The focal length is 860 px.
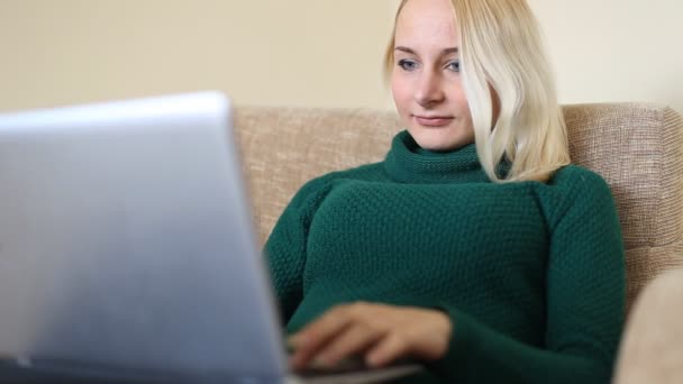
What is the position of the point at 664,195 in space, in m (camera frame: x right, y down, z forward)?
(0.50, 0.01, 1.32)

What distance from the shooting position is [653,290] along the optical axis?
0.84 m

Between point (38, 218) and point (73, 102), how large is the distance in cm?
133

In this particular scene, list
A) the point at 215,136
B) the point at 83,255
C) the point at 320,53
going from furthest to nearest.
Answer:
the point at 320,53, the point at 83,255, the point at 215,136

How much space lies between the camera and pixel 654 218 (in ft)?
4.35

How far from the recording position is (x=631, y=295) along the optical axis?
1326 millimetres

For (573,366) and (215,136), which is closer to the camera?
(215,136)

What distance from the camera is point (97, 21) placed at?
2.05 meters

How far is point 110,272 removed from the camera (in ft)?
2.41

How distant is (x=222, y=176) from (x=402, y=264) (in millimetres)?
597

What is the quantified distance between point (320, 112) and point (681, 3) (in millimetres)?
702

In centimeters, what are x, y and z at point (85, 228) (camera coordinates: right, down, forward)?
(-22, 3, 73)

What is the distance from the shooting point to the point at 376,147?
162 centimetres

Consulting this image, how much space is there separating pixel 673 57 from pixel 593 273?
71 centimetres

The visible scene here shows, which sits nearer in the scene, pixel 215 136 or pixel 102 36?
pixel 215 136

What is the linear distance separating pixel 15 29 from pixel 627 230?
54.3 inches

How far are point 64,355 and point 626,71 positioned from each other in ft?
4.40

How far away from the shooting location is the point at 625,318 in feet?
4.09

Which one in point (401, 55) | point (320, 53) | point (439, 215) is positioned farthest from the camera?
point (320, 53)

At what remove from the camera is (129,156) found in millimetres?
679

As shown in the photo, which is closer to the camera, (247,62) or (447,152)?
(447,152)

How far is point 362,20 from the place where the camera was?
260 cm

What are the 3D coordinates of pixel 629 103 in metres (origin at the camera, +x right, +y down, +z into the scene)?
(0.46, -0.14, 1.38)
